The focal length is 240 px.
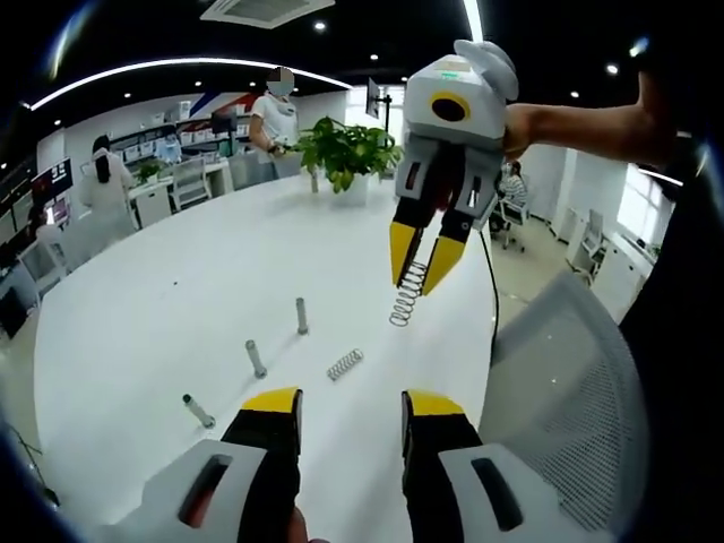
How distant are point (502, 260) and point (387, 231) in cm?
228.2

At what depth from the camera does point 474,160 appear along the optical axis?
5.90 inches

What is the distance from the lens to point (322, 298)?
39.7cm

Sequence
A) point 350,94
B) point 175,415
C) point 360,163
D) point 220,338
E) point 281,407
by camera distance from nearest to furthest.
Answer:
point 281,407, point 175,415, point 220,338, point 360,163, point 350,94

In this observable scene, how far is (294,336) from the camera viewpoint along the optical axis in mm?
321

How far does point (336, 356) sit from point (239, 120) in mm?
6173

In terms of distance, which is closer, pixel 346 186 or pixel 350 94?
pixel 346 186

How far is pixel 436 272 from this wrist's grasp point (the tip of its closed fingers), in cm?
9.7

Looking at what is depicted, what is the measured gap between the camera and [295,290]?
1.348 feet

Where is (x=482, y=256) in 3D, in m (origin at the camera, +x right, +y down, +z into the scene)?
(0.335, -0.070, 0.575)

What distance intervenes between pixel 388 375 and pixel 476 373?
123mm

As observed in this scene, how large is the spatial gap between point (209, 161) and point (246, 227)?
3.832 meters

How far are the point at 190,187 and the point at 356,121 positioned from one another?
4525 millimetres

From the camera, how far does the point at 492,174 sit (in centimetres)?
14.5

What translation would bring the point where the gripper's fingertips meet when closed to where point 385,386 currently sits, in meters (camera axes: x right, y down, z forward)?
(0.030, 0.065, 0.148)

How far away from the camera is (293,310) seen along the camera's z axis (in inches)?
14.40

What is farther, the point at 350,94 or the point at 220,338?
the point at 350,94

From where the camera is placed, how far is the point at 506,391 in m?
0.261

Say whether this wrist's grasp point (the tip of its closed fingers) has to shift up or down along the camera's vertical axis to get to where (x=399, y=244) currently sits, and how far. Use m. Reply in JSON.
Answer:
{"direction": "up", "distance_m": 0.087}

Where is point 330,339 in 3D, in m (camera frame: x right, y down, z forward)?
(-0.036, 0.079, 0.322)

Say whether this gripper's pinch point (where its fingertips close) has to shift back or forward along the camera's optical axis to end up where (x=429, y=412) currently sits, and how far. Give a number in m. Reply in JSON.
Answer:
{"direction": "back", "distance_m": 0.031}

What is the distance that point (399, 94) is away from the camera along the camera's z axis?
4625mm

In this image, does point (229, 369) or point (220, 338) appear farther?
point (220, 338)

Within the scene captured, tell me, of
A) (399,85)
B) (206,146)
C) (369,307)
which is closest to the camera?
(369,307)

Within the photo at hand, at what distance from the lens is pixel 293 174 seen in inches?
56.07

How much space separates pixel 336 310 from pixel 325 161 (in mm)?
557

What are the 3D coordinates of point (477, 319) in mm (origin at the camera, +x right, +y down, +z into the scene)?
(206, 63, 368)
